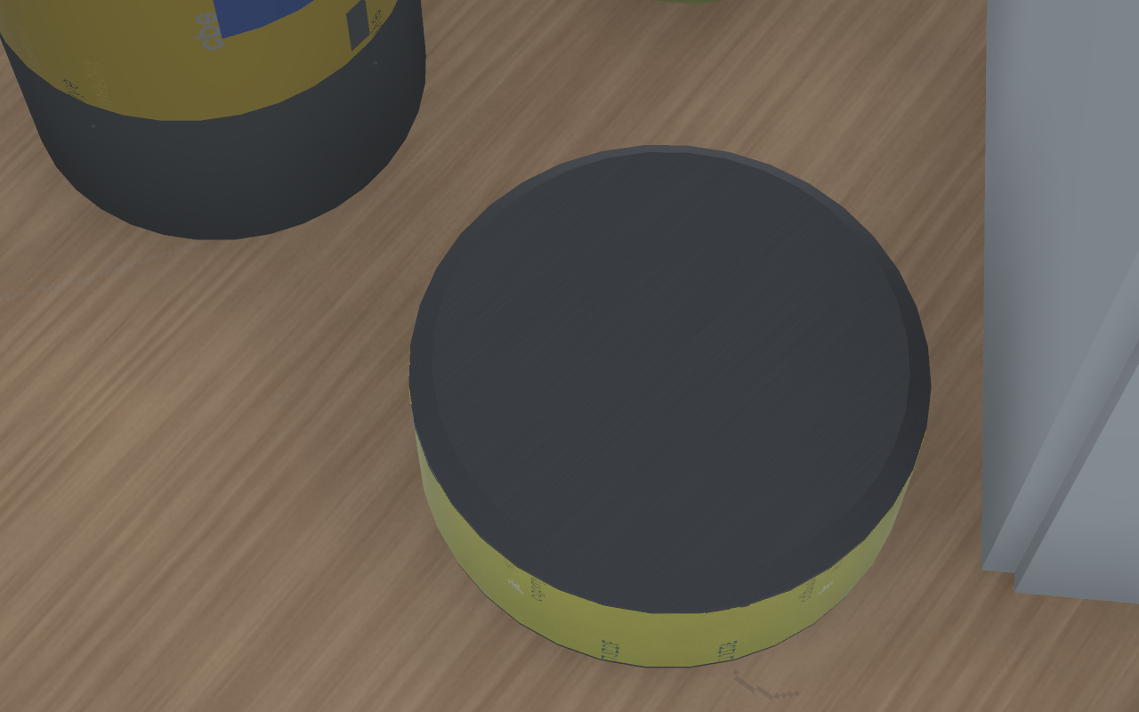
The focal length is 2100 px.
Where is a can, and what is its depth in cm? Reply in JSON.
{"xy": [666, 403], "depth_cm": 33.5}
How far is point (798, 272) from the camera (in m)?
0.346
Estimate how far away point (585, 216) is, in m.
0.351
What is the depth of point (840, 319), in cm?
34.2
